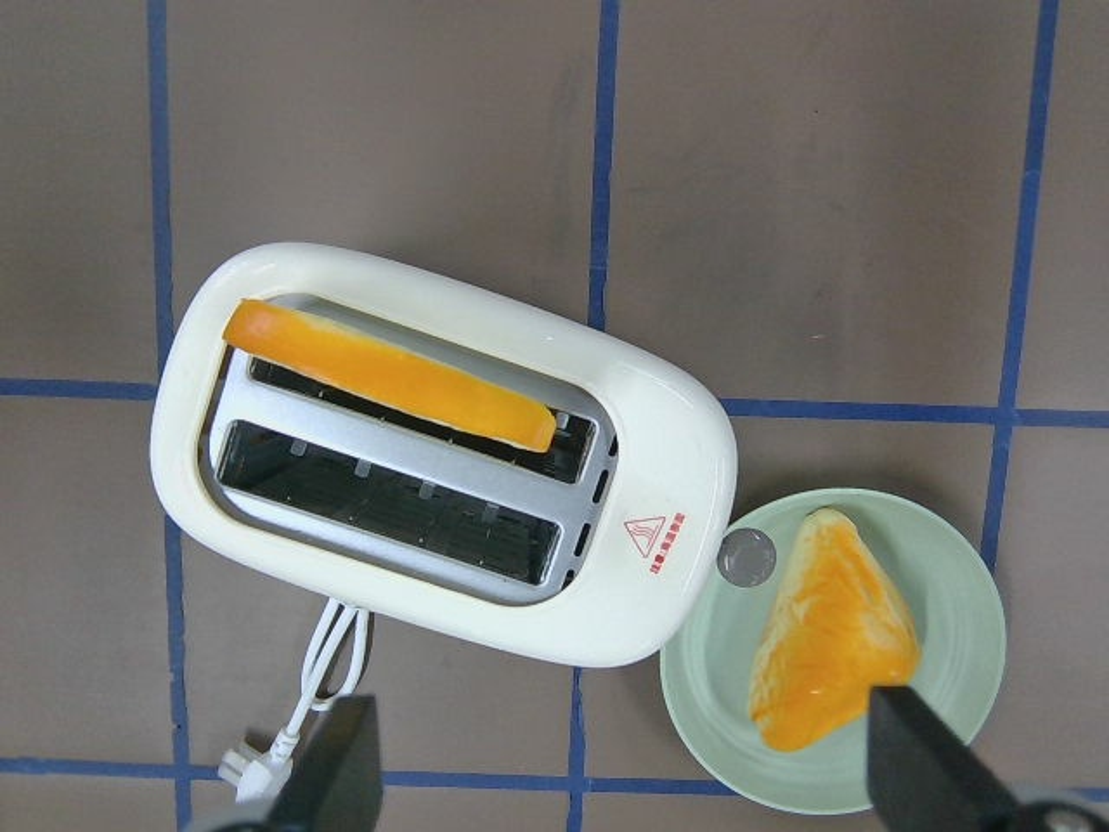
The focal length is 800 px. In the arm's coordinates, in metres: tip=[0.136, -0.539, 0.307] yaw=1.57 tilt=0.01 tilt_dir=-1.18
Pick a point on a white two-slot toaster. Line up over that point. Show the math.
White two-slot toaster: at (572, 553)
Going straight down, the gripper lands at: (593, 534)
Gap right in the picture ≈ -0.008 m
Gap up in the picture ≈ -0.009 m
Picture right, in the arm's axes = (cos(yaw), sin(yaw)) = (cos(1.57), sin(1.57)) = (0.001, 1.000)
Picture up, in the arm's axes = (-sin(yaw), cos(yaw)) = (-1.000, 0.001)
Move = gap right · picture right + gap up · picture up = -0.008 · (0.001, 1.000) + (-0.009) · (-1.000, 0.001) = (0.009, -0.008) m
Goal = tip + move = (0.136, -0.539) + (0.009, -0.008) = (0.145, -0.547) m
Distance to move = √(0.009² + (-0.008)²) = 0.012 m
Lined up before moving (within 0.02 m)? 0.012 < 0.02, so yes
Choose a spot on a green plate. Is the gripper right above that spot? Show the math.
Green plate: at (938, 571)
Going straight down, the gripper lands at: (593, 534)
Gap right in the picture ≈ 0.207 m
Gap up in the picture ≈ -0.066 m
Picture right, in the arm's axes = (cos(yaw), sin(yaw)) = (cos(1.57), sin(1.57)) = (0.001, 1.000)
Picture up, in the arm's axes = (-sin(yaw), cos(yaw)) = (-1.000, 0.001)
Move = gap right · picture right + gap up · picture up = 0.207 · (0.001, 1.000) + (-0.066) · (-1.000, 0.001) = (0.066, 0.207) m
Goal = tip + move = (0.136, -0.539) + (0.066, 0.207) = (0.202, -0.332) m
Distance to move = √(0.066² + 0.207²) = 0.217 m
Lined up (within 0.02 m)? 0.217 ≥ 0.02, so no
